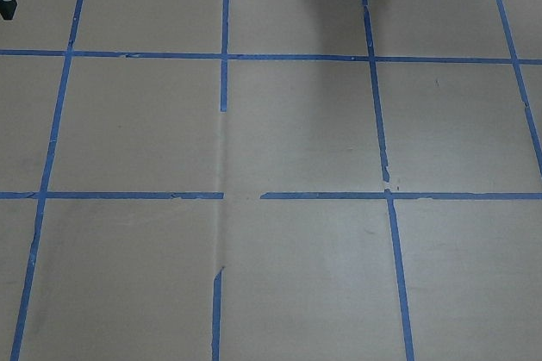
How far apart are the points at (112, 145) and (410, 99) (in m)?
0.462
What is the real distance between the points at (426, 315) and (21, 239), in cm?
54.7
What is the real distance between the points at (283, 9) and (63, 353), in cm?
62.1
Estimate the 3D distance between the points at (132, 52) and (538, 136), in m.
0.650
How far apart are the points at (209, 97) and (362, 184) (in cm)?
26.9
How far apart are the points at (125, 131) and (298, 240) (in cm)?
30.4
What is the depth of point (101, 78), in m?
0.940
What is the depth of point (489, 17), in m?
1.037
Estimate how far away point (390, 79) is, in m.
0.962
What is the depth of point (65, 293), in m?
0.775
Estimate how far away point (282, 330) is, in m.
0.768
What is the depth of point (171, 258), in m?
0.802
